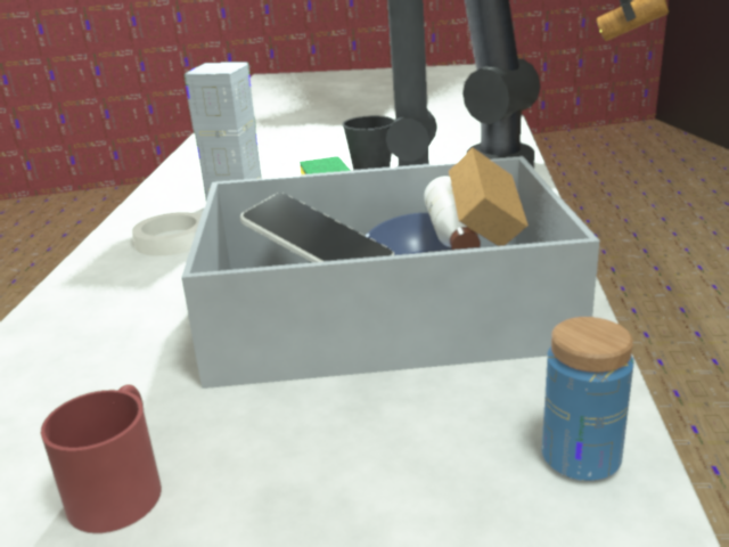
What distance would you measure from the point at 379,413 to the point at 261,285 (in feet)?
0.513

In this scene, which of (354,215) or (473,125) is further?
(473,125)

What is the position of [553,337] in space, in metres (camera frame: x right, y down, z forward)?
(0.138, 0.047, 0.540)

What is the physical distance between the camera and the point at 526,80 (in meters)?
1.151

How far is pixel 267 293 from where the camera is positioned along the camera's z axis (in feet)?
2.197

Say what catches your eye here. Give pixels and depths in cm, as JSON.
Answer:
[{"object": "mug", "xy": [108, 468], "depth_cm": 52.6}, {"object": "jar", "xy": [587, 398], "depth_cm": 52.7}, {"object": "cylinder", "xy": [620, 23], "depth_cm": 96.4}]

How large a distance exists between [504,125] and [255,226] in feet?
1.774

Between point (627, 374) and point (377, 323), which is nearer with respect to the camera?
point (627, 374)

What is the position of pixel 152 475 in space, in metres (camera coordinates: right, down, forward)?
(-0.162, 0.155, 0.563)

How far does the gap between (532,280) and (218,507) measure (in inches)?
13.44

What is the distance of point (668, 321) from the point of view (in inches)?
100.33

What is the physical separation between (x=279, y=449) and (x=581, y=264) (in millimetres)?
320

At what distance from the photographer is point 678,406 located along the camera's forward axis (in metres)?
2.130

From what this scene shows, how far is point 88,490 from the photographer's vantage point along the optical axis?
1.736ft

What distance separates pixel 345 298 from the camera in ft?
2.225

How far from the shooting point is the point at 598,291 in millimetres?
836

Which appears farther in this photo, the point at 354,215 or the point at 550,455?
the point at 354,215

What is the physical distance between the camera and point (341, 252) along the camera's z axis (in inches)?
30.67
